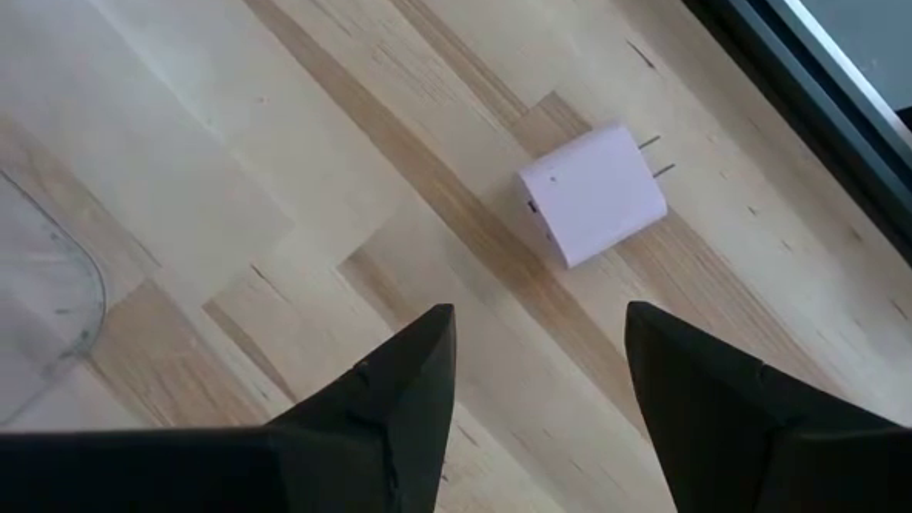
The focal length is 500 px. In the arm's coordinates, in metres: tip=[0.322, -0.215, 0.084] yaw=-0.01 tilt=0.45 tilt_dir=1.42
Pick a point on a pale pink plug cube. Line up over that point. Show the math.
Pale pink plug cube: pixel (596, 202)
Where the gripper would land: (511, 301)
Error right in the image: about 0.030 m
Error up in the image: about 0.036 m
Image right, in the arm's axes = (cos(yaw), sin(yaw)) = (cos(-0.01), sin(-0.01)) = (1.000, -0.010)
Image up, in the arm's axes = (-sin(yaw), cos(yaw)) = (0.010, 1.000)
Move = error right * image right + error up * image up = 0.030 * (1.000, -0.010) + 0.036 * (0.010, 1.000) = (0.030, 0.036) m
New position = tip + move = (0.322, -0.215) + (0.030, 0.036) = (0.352, -0.179) m
Distance to move = sqrt(0.030^2 + 0.036^2) = 0.047 m
Lined up before moving (within 0.02 m)? 0.047 >= 0.02, so no
